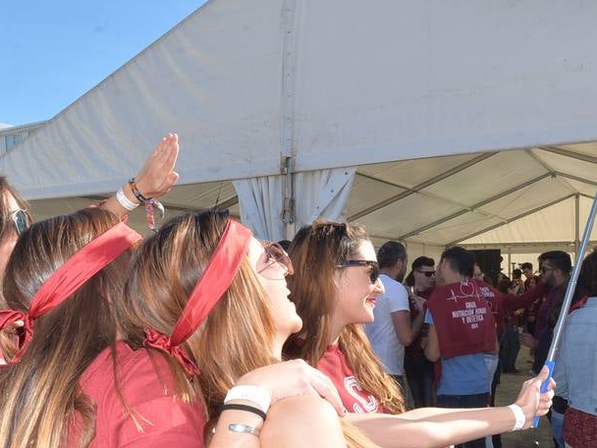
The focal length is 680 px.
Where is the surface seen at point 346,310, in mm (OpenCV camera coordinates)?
(209, 385, 2955)

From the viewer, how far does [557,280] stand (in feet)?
19.4

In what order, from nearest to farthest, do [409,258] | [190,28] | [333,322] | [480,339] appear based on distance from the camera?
1. [333,322]
2. [480,339]
3. [190,28]
4. [409,258]

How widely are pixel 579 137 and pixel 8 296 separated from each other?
480cm

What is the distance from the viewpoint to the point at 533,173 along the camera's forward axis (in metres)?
10.3

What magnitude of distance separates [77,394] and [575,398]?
2956mm

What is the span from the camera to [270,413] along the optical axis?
1045 mm

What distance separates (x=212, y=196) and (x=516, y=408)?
25.9 ft

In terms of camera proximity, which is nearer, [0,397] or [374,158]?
[0,397]

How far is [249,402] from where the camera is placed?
104cm

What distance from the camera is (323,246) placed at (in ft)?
10.2

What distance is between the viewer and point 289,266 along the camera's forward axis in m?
1.66

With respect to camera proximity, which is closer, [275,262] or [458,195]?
[275,262]

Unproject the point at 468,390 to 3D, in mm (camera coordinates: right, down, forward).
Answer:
(1243, 1216, 4846)

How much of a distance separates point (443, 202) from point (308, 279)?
8369mm

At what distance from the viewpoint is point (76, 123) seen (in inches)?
331

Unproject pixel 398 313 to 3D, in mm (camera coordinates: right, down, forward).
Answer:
(761, 691, 5133)

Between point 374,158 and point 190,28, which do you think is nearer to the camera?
point 374,158

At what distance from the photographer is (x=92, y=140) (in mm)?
8243

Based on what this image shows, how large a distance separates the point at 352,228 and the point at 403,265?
248 centimetres

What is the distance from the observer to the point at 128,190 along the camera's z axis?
242cm

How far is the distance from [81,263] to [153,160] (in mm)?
1168

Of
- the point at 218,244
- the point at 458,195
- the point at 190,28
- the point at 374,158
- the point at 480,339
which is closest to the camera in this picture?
the point at 218,244
